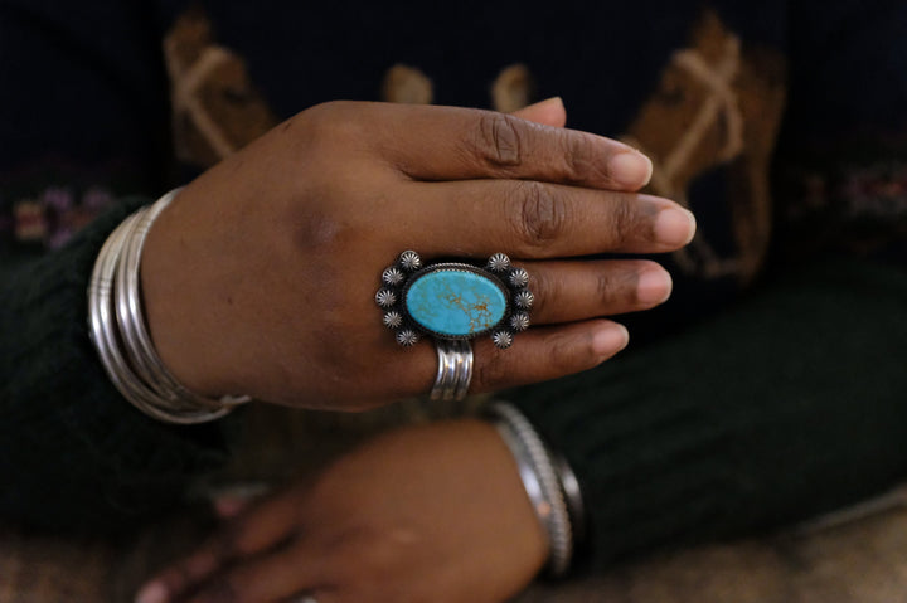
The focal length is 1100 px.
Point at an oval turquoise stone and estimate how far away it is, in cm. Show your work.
Position in the image: (455, 302)
Edge pixels: (406, 298), (507, 306)
Size in pixels = sqrt((507 - 406)**2 + (306 - 298)**2) = 101 px
Physical size ~ 2.7 cm
Distance from the camera = focal length * physical size / size in pixels = 1100 * 2.7 / 101 = 29.4 cm
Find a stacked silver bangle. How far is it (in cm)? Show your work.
Position in the image: (134, 335)
Edge pixels: (108, 237), (169, 421)
Size in pixels = sqrt((169 - 108)**2 + (421 - 237)**2) = 194 px
Physical size ~ 5.8 cm
Distance from the camera = focal length * physical size / size in pixels = 1100 * 5.8 / 194 = 32.9 cm
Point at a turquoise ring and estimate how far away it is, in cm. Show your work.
Position in the image: (455, 300)
Edge pixels: (376, 297), (533, 301)
Size in pixels = sqrt((533 - 376)**2 + (301 - 297)**2) = 157 px
Physical size ~ 4.2 cm
Distance from the camera = focal length * physical size / size in pixels = 1100 * 4.2 / 157 = 29.4 cm
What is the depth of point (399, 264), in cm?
29.0
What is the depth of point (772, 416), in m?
0.409
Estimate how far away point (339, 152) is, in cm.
29.2
